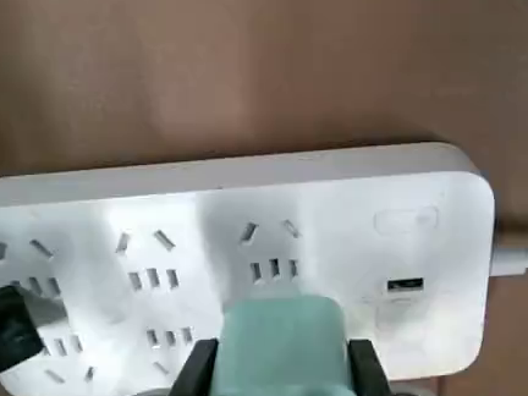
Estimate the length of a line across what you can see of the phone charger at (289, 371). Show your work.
True size ≈ 3.8 cm
Edge pixels: (213, 377), (348, 368)
Apparent size = √((348 - 213)² + (377 - 368)²) = 135 px
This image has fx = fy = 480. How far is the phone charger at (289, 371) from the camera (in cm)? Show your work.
Depth = focal length · true size / apparent size = 480 · 3.8 / 135 = 13.5 cm
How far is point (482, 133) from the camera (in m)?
0.171
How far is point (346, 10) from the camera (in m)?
0.150
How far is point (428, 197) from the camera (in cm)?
14.9
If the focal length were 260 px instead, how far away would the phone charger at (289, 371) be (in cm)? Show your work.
Depth = focal length · true size / apparent size = 260 · 3.8 / 135 = 7.3 cm
